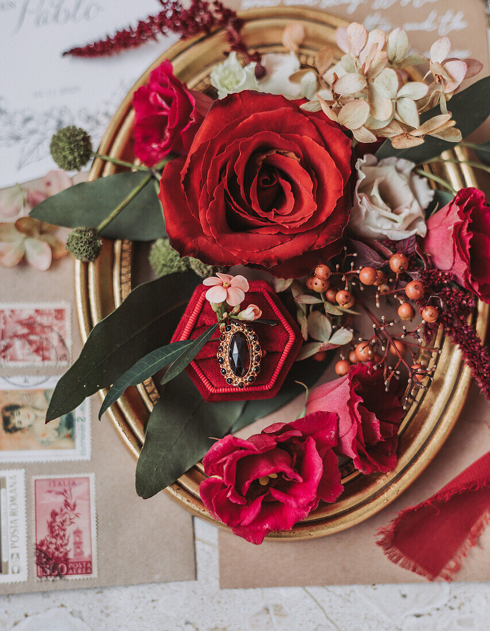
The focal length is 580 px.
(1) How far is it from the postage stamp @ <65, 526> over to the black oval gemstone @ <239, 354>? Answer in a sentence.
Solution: I get 0.121 meters.
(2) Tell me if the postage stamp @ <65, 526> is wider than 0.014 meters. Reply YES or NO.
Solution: YES.
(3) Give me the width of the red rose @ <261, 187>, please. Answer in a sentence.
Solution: I'd say 0.065 meters.
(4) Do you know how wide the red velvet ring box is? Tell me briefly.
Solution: roughly 0.048 meters
